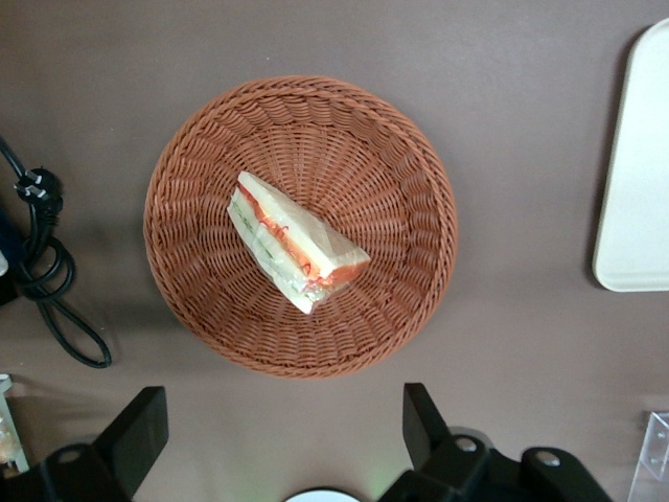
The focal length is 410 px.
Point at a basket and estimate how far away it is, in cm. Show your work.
Pixel: (314, 136)
Endpoints: (144, 227), (456, 227)
Size in pixels = 456 - 144 = 312 px
Real size ≈ 28.8 cm
Distance from the camera = focal length × real size / size in pixels = 410 × 28.8 / 312 = 37.8 cm
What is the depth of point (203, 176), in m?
0.396
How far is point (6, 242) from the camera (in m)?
0.398
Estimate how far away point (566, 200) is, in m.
0.421
